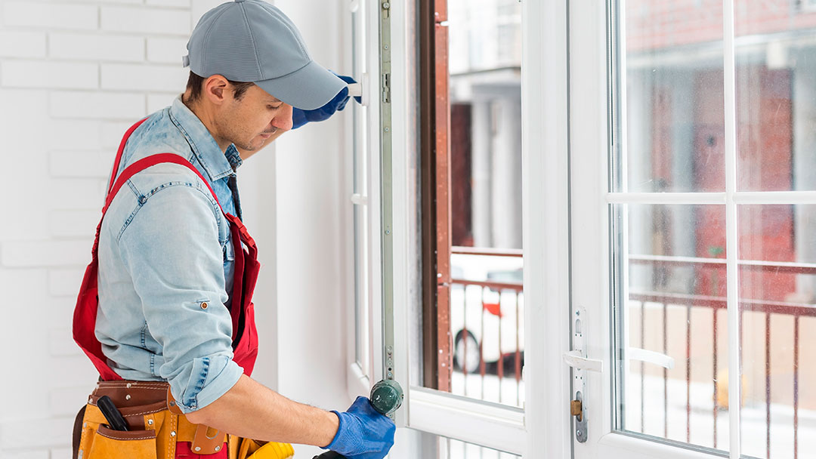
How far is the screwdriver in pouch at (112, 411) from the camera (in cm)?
130.9
